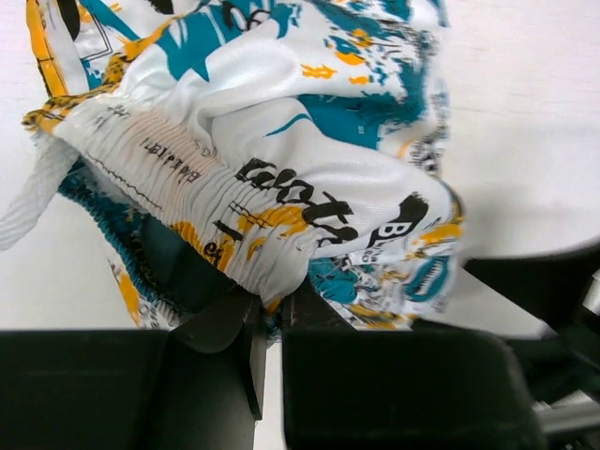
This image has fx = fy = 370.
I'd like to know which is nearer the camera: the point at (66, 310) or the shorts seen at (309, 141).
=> The shorts seen at (309, 141).
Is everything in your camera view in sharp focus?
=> No, the patterned fabric is fairly clear, but the black shape at the right is blurry.
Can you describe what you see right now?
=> My dark gripper jaws are closed on a bunched-up piece of fabric with an elastic-looking gathered band. The fabric is white with teal, orange and black patterns and lettering, and it lies on a pale surface. A blurry black shape is visible on the right.
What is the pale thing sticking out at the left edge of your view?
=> It is a white cord, like a drawstring, coming from the gathered band of the fabric.
